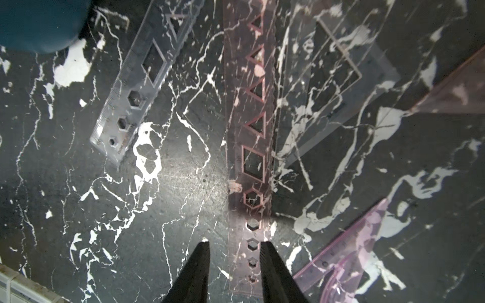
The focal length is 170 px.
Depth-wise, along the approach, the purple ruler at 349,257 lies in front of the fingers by 1.6 centimetres.
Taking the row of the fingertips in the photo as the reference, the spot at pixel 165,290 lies below it.
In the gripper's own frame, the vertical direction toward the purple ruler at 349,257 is down.
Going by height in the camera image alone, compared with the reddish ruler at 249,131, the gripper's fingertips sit lower.
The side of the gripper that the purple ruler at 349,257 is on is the right.
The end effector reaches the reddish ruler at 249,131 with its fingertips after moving 0.4 centimetres to the right, 4.9 centimetres up and 4.8 centimetres forward.
